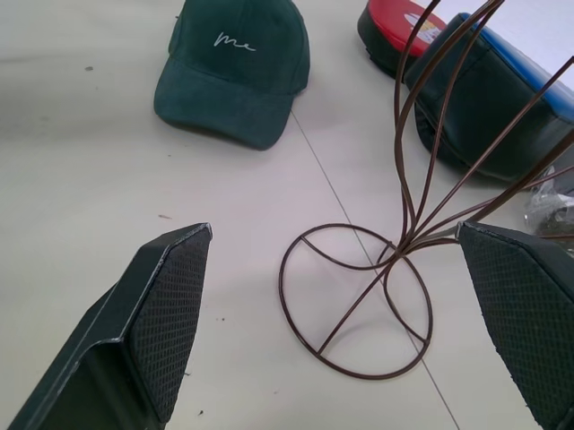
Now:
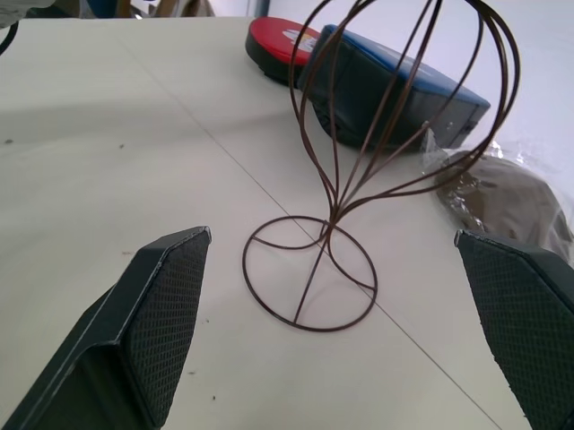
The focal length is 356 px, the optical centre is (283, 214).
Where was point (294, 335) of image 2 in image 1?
[315, 368]
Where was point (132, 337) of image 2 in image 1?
on the gripper
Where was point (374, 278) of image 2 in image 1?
[429, 328]
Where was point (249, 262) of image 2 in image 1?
[289, 266]
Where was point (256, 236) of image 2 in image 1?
[307, 237]
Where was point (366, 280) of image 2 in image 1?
[418, 329]
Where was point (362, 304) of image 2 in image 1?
[406, 356]
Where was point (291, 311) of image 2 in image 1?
[318, 338]
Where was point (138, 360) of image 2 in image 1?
on the gripper
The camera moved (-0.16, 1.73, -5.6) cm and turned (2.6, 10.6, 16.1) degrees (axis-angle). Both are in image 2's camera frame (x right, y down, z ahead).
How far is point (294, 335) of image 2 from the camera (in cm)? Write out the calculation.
In image 1: (315, 368)
Lens distortion: small
Corrected for the turn = (315, 368) rotated by (-2.6, -10.6, -16.1) degrees = (294, 380)
Disparity in y = 380 - 335 = 45 px
Pixels from centre = 380 - 214 = 166 px
Depth = (focal length * move down - pixels from centre * move ahead) / disparity = (356 * 1.73 - 166 * (-5.6)) / 45 = (615.88 - (-929.6)) / 45 = 1545.48 / 45 = 34.3 cm
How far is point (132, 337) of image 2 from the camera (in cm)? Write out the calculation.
In image 1: it moves with the camera, so can't triangulate
Depth by eye ~ 5.9 cm
